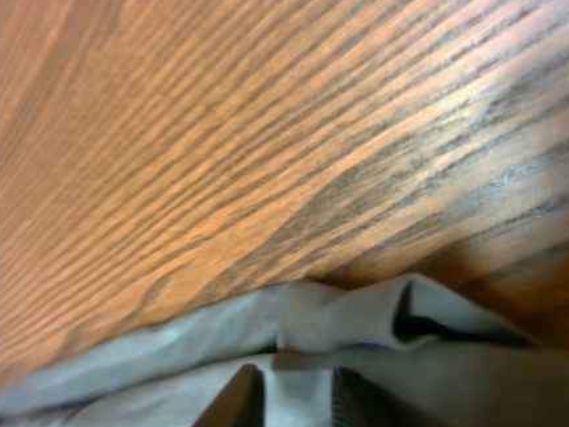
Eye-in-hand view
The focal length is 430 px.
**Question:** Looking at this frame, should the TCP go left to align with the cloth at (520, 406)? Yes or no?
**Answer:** no

